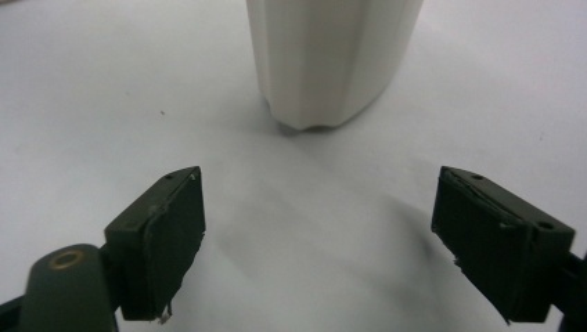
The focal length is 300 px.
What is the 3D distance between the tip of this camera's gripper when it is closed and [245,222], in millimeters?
30

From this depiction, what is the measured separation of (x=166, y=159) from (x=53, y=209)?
4.6 cm

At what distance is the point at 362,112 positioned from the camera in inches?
5.28

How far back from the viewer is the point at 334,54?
0.305 feet

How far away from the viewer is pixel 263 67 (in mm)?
110

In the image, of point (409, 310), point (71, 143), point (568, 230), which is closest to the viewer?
point (568, 230)

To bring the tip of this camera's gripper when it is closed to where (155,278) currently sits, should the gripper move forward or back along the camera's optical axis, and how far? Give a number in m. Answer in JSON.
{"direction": "back", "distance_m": 0.049}

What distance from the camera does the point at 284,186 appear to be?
0.391 feet

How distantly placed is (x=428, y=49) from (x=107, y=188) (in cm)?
16.1

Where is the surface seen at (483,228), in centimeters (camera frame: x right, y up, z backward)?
(4.5, -1.5, -7.1)

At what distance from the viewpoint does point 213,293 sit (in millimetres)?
102

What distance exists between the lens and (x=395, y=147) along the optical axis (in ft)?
0.413

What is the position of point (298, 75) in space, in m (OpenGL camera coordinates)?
(0.002, 0.030, -0.101)

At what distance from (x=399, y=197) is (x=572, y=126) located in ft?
0.279

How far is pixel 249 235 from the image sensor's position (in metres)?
0.111

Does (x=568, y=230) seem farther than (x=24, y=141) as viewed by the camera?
No

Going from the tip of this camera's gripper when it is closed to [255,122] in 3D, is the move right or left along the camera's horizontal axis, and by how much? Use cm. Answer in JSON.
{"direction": "left", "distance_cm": 2.5}

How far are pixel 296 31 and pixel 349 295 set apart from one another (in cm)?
8.6

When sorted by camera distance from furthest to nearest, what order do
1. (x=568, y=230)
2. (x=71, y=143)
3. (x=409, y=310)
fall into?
(x=71, y=143)
(x=409, y=310)
(x=568, y=230)

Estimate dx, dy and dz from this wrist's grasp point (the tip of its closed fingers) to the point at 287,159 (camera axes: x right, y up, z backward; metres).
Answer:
(-0.011, 0.009, -0.012)

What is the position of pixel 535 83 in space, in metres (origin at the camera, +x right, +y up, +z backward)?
(0.113, 0.038, -0.139)

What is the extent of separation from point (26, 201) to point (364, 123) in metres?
0.141

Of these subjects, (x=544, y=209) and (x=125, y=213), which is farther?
(x=544, y=209)

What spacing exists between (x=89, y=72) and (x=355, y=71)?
0.431 feet

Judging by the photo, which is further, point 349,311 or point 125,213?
point 349,311

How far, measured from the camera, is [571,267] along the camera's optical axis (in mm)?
60

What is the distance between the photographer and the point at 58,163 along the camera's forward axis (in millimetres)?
126
